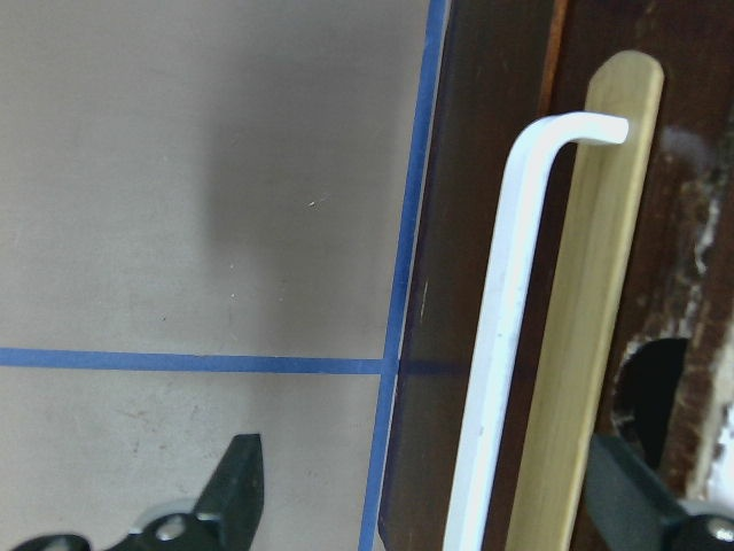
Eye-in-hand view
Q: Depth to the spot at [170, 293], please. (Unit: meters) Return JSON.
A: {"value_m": 0.292}
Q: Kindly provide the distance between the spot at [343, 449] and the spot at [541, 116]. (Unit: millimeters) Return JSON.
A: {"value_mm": 232}
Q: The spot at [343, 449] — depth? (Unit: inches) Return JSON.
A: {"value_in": 13.3}
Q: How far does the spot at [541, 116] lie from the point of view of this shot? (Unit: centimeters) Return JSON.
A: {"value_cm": 20.2}
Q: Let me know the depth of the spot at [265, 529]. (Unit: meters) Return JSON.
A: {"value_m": 0.334}
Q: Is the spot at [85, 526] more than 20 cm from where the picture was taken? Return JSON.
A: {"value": true}
